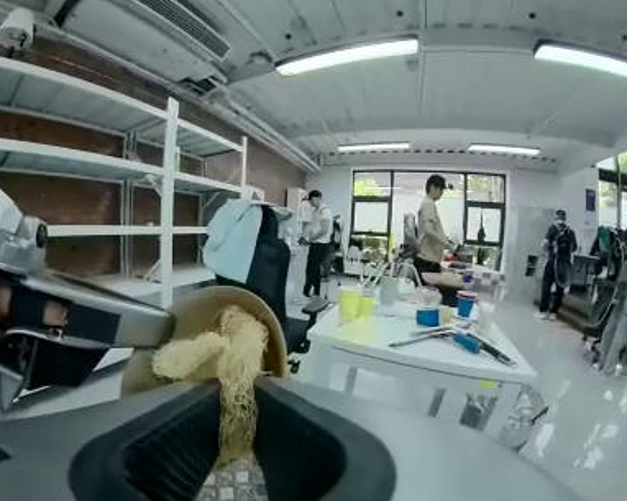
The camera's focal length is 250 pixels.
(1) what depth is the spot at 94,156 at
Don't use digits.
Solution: ninety-seven centimetres
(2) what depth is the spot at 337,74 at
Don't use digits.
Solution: two hundred sixty-six centimetres
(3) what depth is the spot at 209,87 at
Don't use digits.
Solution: two hundred twenty-three centimetres
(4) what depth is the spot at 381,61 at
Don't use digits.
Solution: two hundred thirty-nine centimetres
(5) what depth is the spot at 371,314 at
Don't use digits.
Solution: eighty-seven centimetres
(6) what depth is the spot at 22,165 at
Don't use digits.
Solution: eighty centimetres
